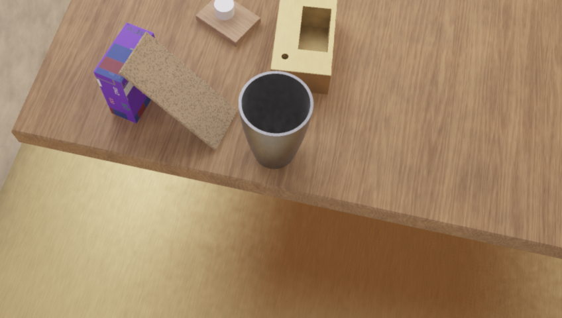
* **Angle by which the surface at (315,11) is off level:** 90 deg
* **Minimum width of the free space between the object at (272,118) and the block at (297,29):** 5cm
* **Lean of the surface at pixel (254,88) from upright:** 3 deg
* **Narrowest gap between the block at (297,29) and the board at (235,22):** 2cm
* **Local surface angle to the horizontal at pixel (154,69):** 42 deg
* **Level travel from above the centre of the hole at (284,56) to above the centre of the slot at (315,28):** 5cm
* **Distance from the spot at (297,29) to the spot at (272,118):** 12cm
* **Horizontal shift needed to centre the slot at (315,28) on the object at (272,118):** 15cm
